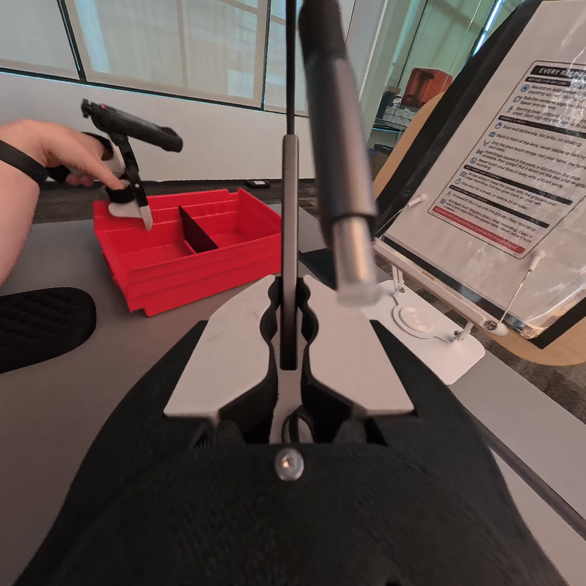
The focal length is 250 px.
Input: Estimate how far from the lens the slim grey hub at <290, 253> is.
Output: 12.5 centimeters
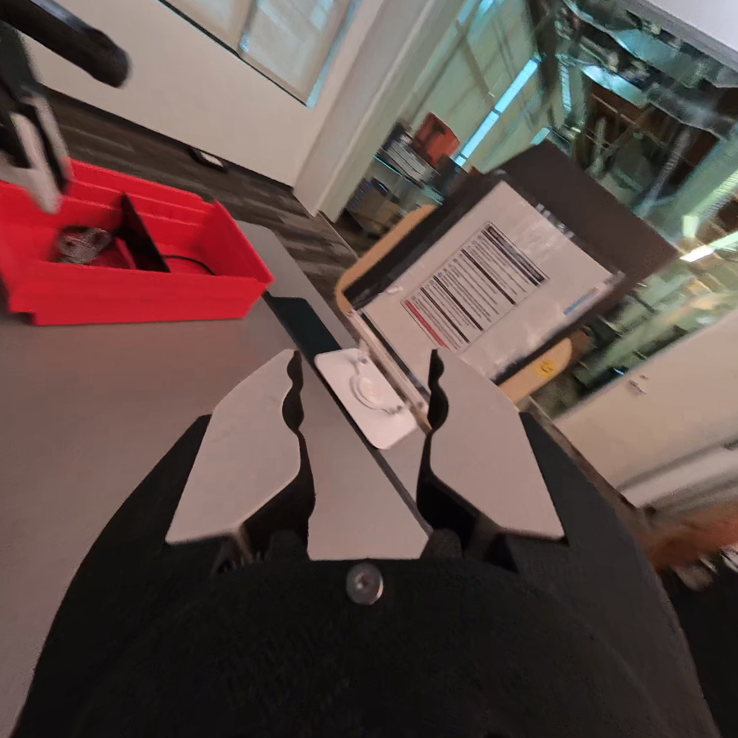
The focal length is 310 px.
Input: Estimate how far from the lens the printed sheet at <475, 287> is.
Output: 46.9 centimeters
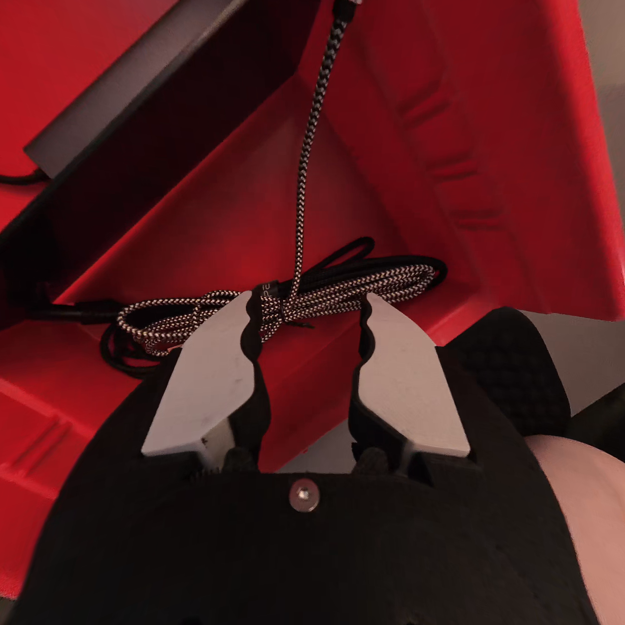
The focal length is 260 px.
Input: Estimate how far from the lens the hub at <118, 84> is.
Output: 11.1 centimeters
